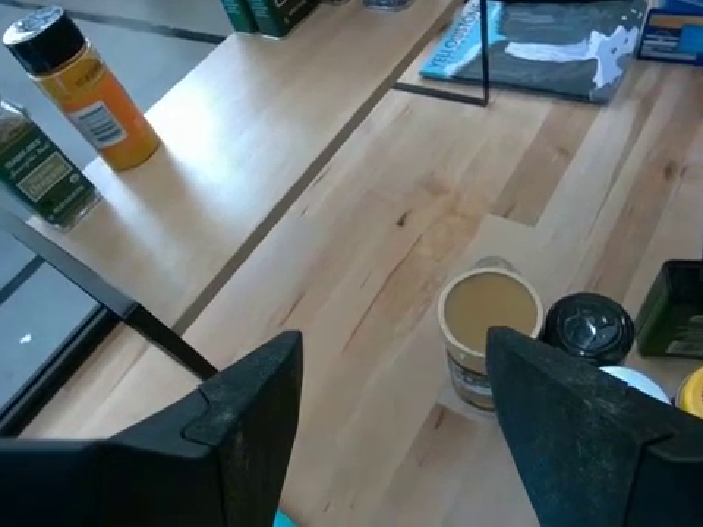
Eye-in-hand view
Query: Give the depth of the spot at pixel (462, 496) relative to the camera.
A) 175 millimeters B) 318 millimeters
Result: B
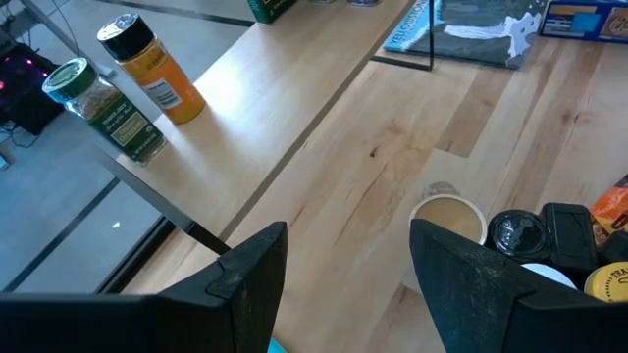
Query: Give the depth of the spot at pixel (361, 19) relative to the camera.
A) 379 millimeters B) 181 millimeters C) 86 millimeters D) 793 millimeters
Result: A
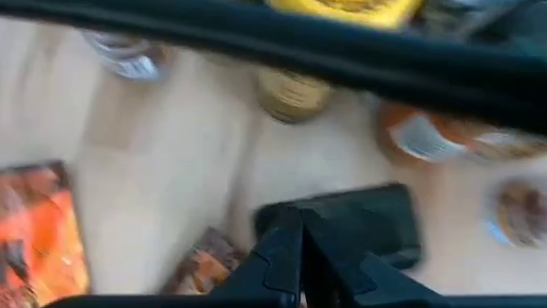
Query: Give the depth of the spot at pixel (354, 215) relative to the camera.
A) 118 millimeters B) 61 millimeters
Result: A
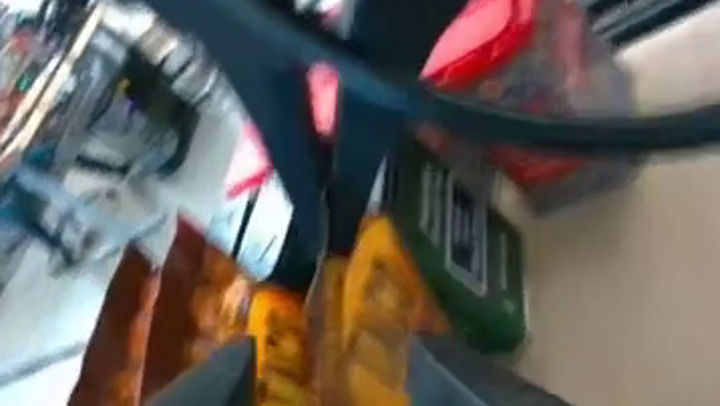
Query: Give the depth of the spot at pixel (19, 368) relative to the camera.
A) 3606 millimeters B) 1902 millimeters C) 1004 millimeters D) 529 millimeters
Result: A
